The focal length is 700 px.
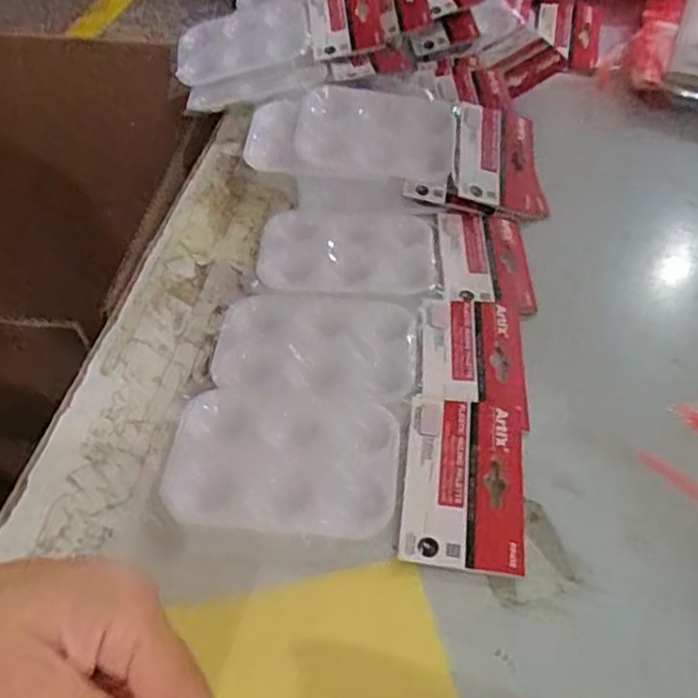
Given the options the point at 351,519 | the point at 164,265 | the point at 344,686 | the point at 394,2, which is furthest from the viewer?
the point at 394,2

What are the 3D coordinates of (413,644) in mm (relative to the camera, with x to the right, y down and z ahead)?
(31, 140, 327)

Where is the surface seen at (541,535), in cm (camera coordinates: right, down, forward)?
(10.1, 9.8, 36.5)

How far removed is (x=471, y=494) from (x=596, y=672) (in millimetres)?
102

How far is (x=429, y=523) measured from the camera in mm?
362

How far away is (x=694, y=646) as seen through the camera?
1.057 feet

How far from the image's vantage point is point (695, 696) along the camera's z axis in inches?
12.13

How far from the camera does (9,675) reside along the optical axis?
0.19 meters

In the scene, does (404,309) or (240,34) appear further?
(240,34)

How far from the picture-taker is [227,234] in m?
0.53

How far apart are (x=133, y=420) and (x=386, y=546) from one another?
168 millimetres

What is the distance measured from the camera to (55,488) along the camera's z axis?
1.253 ft

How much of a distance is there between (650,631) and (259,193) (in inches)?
15.83

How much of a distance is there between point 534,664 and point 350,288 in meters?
0.26

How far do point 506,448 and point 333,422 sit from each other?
0.10 metres

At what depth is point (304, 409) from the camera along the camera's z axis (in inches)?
16.08

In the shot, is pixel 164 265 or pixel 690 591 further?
pixel 164 265

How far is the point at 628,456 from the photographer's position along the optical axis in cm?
39.5

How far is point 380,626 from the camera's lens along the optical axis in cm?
33.1

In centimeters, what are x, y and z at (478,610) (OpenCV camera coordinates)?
(6.3, 12.7, 33.7)

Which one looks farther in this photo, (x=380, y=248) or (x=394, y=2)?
(x=394, y=2)

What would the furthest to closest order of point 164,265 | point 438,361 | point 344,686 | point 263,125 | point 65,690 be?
point 263,125 > point 164,265 > point 438,361 > point 344,686 > point 65,690

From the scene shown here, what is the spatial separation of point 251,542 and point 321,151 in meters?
0.31
